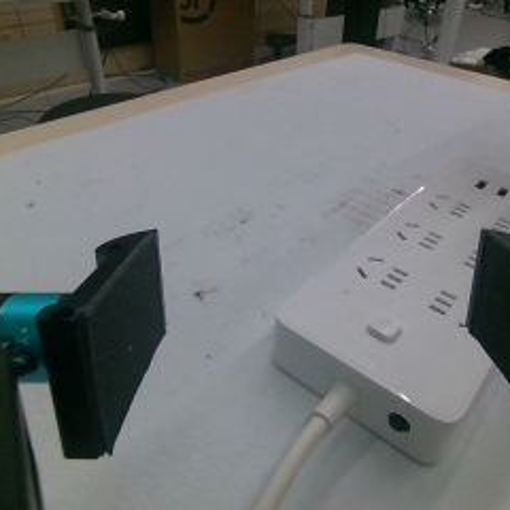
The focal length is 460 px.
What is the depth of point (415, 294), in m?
0.22
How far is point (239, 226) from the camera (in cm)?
31.0
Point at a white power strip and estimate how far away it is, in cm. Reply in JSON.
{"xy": [370, 326], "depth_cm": 19.8}
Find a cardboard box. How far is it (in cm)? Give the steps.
Position in the image: (202, 28)
Edges: (154, 41), (253, 41)
Apparent span = 253 − 154 = 99 px
Actual span ≈ 57.5 cm
Distance = focal length × actual span / apparent span = 460 × 57.5 / 99 = 267.2 cm
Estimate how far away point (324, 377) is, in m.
0.20
